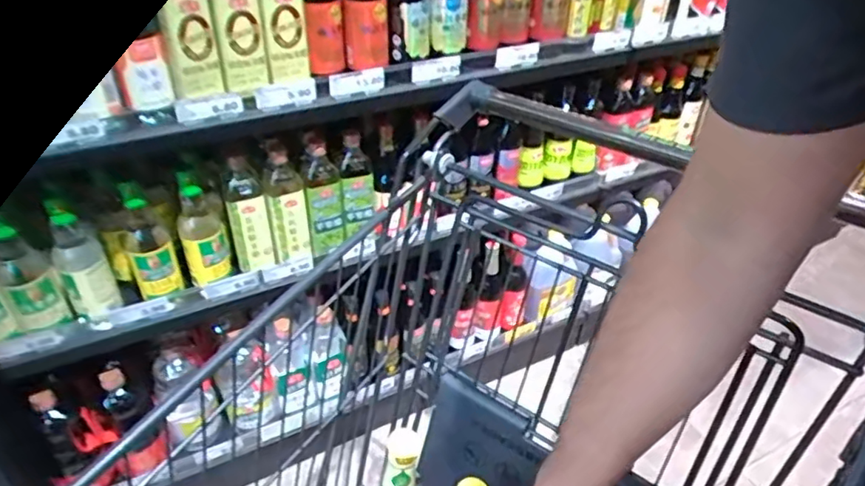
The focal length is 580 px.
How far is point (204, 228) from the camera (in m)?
0.90
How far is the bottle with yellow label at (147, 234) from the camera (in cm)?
88.8
